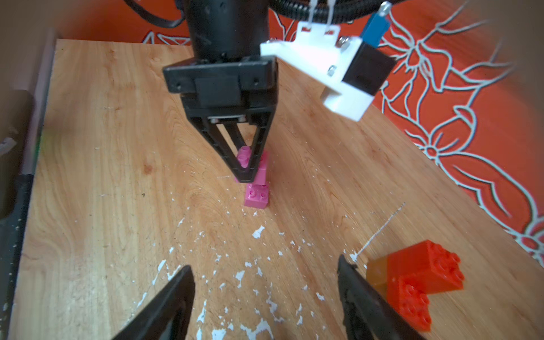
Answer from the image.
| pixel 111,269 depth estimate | 19.6 cm |
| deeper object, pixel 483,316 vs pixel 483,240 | Pixel 483,240 |
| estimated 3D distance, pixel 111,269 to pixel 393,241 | 37.9 cm |
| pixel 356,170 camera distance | 37.7 cm |
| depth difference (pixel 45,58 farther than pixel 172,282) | 26.2 cm |
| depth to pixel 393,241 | 30.4 cm |
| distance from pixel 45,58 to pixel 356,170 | 60.8 cm |
